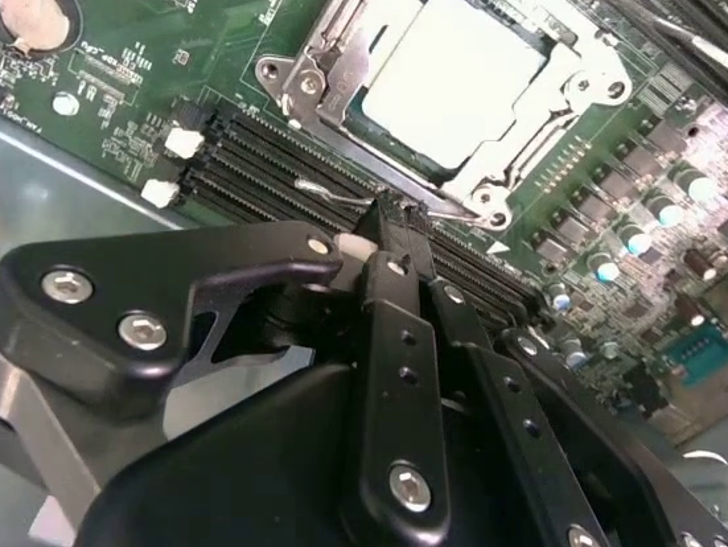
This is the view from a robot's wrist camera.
Could you estimate how far the spot at (72, 98) is from the camera in inches? Just the number.
=> 6.6
From this vantage point, how far off is the spot at (317, 404) in inches? Just the number.
=> 3.1
How far into the scene is the spot at (56, 367), counting from the camera in inches? Just the number.
=> 2.6
Between the spot at (45, 399) and the spot at (568, 381), how far is it in inches? Just the number.
=> 3.8
